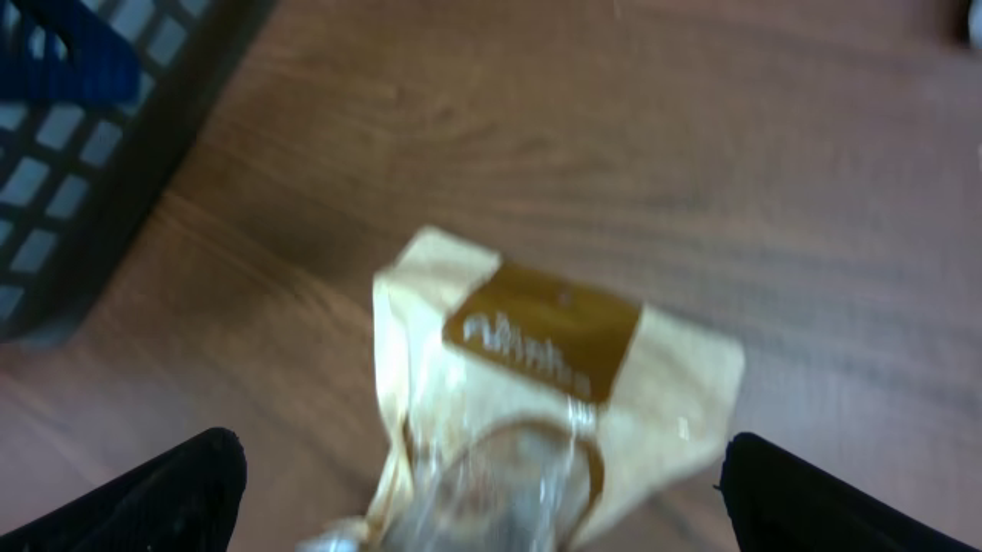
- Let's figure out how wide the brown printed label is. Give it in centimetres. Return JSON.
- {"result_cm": 6.9}
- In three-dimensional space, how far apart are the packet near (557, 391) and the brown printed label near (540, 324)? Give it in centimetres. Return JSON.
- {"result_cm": 3.0}
